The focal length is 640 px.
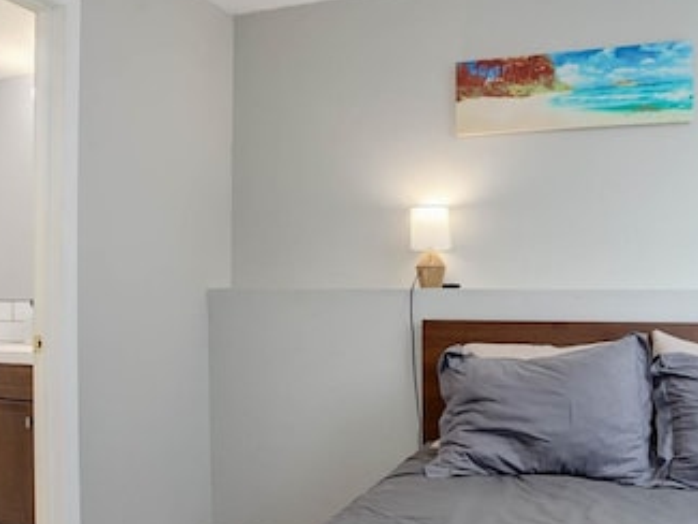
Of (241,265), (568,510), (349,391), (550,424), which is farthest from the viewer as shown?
(241,265)

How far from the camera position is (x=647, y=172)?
8.27 ft

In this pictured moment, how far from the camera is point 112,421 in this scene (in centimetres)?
256

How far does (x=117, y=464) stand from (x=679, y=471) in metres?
2.05

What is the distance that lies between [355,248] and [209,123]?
36.7 inches

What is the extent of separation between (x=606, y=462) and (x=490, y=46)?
72.7 inches

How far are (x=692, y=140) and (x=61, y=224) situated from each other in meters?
2.43

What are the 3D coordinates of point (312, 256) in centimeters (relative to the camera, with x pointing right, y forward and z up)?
(-16, 313, 2)

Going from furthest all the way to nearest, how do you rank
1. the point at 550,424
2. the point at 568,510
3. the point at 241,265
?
1. the point at 241,265
2. the point at 550,424
3. the point at 568,510

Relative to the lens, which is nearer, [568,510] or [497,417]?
[568,510]

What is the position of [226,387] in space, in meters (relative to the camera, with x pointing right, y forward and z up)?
(-0.57, 3.08, -0.60)

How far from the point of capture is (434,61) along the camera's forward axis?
2898 millimetres

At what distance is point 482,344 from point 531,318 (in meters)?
0.23

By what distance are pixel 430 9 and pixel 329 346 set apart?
5.23ft

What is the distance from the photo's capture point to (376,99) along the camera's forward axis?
301 centimetres

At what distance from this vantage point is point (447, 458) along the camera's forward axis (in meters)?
1.96

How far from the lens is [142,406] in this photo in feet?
8.87

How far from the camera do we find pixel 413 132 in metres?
2.93

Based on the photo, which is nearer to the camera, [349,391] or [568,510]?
[568,510]

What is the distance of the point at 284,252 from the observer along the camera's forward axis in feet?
10.5

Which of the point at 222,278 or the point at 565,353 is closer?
the point at 565,353

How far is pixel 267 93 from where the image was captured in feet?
10.7

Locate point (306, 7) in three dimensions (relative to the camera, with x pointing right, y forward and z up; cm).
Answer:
(-19, 317, 123)
